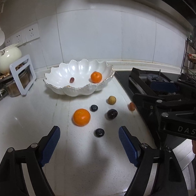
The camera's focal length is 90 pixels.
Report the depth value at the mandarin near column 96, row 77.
35.5 centimeters.
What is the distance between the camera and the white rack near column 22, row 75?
35.8 centimeters.
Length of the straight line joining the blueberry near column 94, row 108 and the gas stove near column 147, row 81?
24.9 centimeters.
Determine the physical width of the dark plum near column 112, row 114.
2.9 centimeters.
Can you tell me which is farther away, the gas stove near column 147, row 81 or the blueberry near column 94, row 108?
The gas stove.
